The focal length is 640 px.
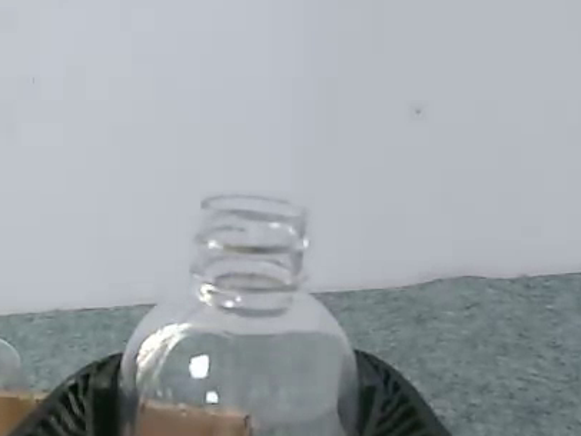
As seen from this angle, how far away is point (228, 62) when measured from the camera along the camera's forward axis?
1.367 feet

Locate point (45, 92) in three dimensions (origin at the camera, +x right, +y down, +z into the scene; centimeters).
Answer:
(-16.1, -8.3, 42.1)

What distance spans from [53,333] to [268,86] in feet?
0.775

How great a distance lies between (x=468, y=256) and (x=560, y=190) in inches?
3.02

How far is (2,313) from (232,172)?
0.727 feet

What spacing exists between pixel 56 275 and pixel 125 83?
163mm

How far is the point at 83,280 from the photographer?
490 mm

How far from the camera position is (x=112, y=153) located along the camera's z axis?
0.444 meters

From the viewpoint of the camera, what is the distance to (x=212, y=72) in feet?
1.375

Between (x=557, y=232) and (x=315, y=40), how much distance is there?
0.735 feet

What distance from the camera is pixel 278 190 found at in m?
0.459

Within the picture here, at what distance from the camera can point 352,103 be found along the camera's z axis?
43.2 cm

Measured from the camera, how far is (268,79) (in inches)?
16.64

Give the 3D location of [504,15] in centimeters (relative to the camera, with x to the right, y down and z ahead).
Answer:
(13.2, -12.6, 41.2)

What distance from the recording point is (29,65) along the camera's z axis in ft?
1.351

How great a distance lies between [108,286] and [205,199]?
0.359 ft

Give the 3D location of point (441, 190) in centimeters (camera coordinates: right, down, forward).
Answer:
(10.6, -1.9, 46.0)

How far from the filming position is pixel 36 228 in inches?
18.43
